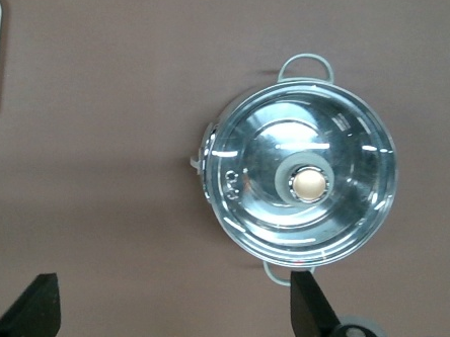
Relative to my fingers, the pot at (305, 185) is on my right.
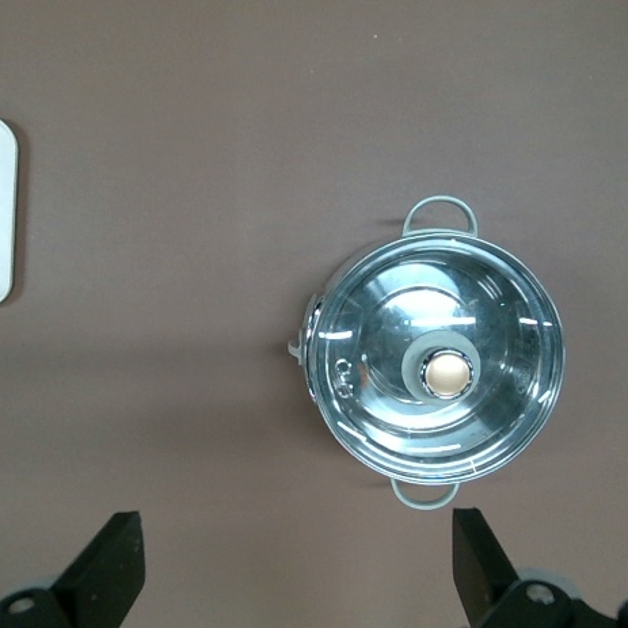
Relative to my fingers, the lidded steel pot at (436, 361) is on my right.
